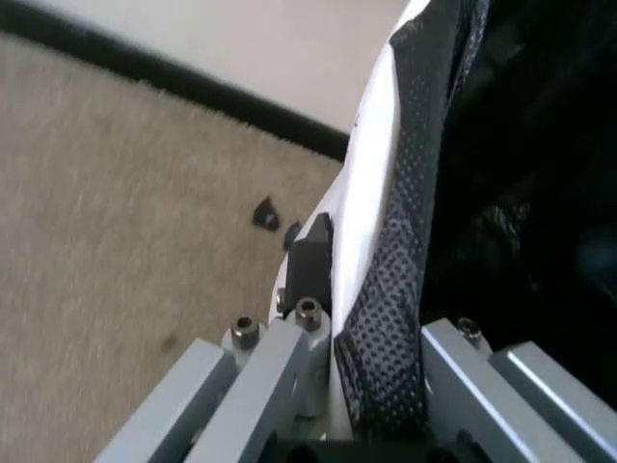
Operator: Camera-to-point at (29, 254) range, in inches?
Robot: approx. 14.0 in
Operator: what's the real distance the point at (97, 43) to the point at (262, 48)
Give it in inches.
Robot: approx. 9.6 in
Operator: So is the point at (239, 290) further from the camera than 10 in, would you say? Yes or no?
Robot: yes
